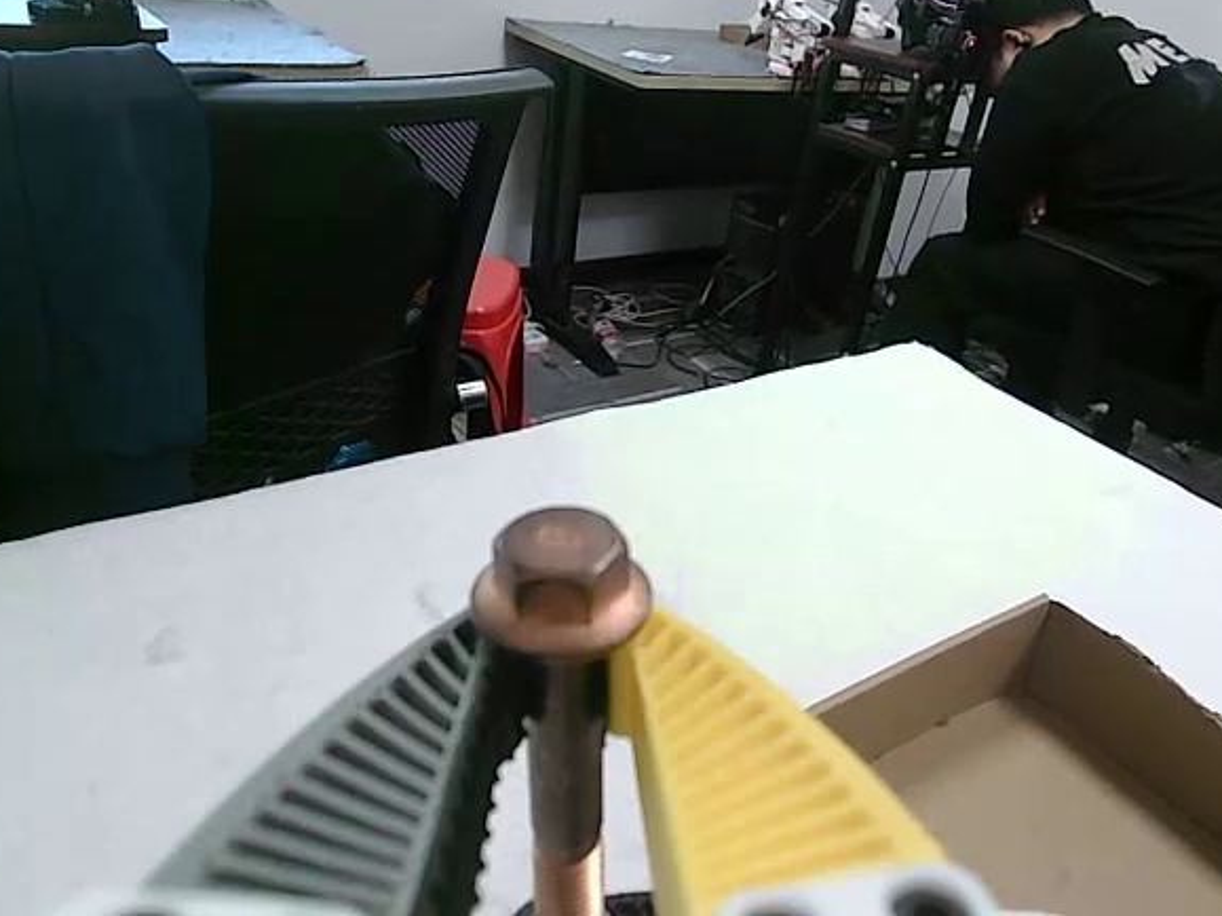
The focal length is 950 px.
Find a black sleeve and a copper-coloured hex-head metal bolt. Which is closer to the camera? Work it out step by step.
Black sleeve: at (1020, 140), depth ≈ 161.5 cm
Copper-coloured hex-head metal bolt: at (560, 598), depth ≈ 11.1 cm
Depths: 11.1 < 161.5
Closer to the camera: copper-coloured hex-head metal bolt
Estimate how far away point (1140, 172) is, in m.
1.51
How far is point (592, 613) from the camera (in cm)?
11.1
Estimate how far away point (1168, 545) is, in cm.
57.8
